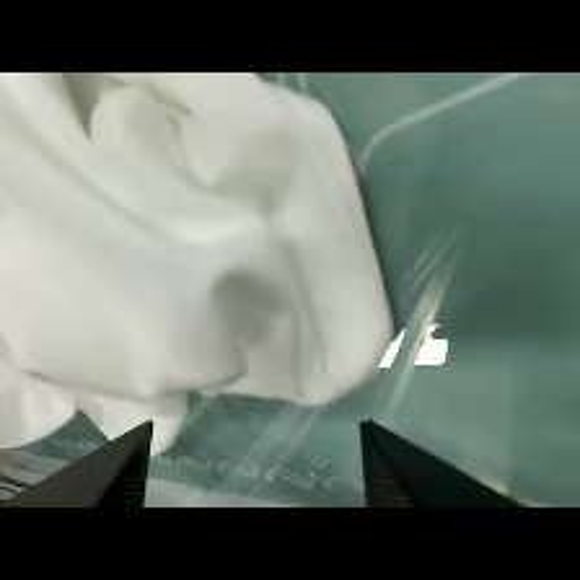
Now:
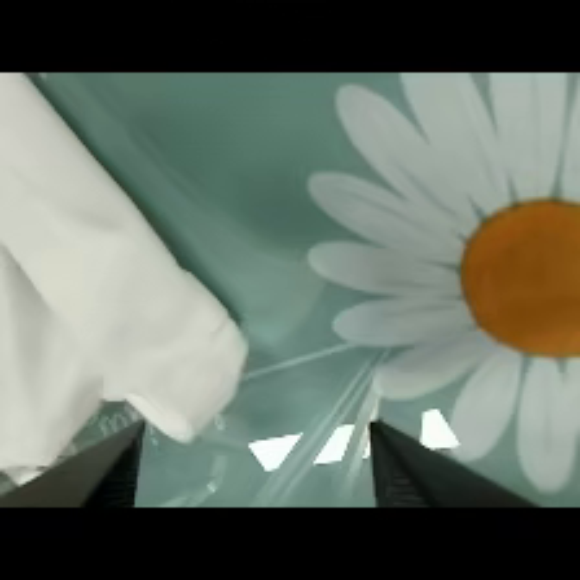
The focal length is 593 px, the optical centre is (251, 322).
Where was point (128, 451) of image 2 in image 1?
on the gripper
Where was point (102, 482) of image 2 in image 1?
on the gripper
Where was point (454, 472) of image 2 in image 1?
on the gripper
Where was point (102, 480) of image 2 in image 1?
on the gripper
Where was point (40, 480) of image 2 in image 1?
on the gripper
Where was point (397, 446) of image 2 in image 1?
on the gripper
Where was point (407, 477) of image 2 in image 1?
on the gripper
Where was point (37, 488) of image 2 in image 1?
on the gripper
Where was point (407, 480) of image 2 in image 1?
on the gripper
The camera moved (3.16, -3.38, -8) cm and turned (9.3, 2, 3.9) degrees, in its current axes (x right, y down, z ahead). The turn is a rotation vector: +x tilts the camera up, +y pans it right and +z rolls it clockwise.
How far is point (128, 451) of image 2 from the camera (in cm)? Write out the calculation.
In image 1: it moves with the camera, so can't triangulate
Estimated depth ≈ 17.4 cm
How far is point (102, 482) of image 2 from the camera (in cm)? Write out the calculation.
In image 1: it moves with the camera, so can't triangulate
Estimated depth ≈ 15.4 cm
